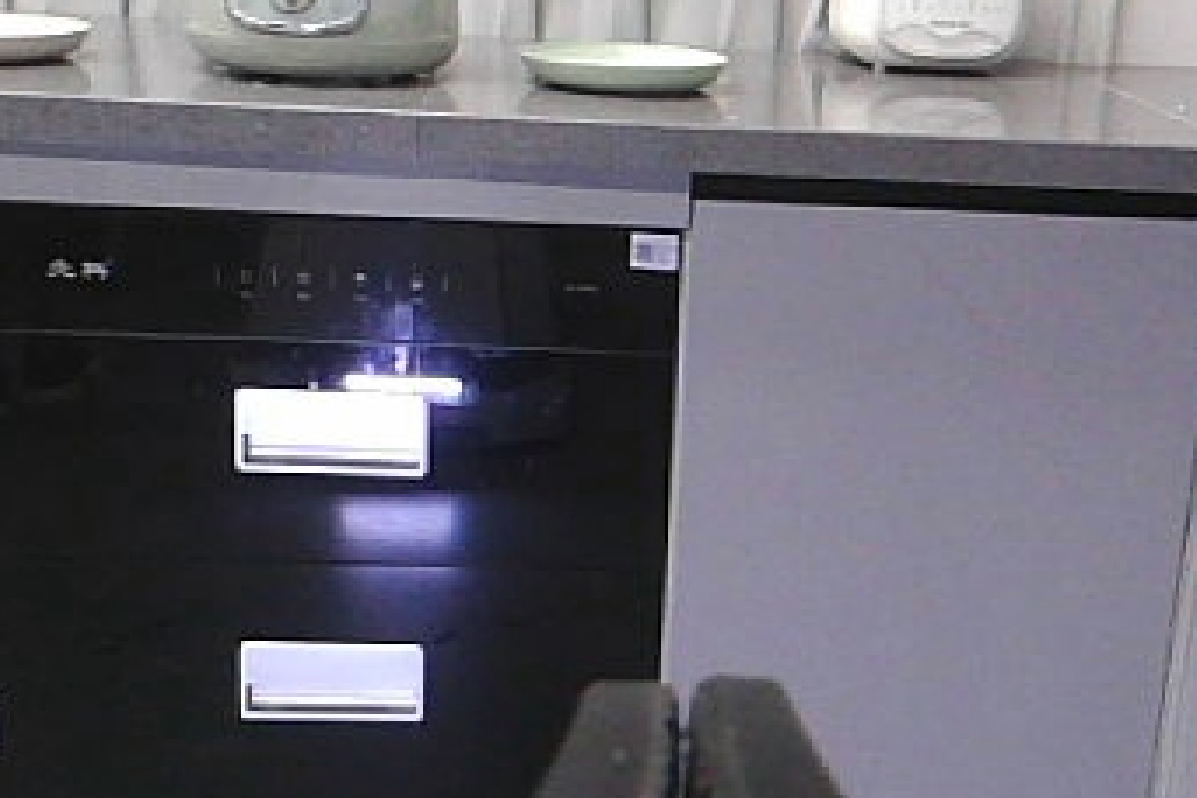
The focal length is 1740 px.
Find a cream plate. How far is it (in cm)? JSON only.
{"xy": [694, 64], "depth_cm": 158.1}
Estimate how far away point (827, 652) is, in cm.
155.3
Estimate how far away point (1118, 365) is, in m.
1.480
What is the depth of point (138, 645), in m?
1.547
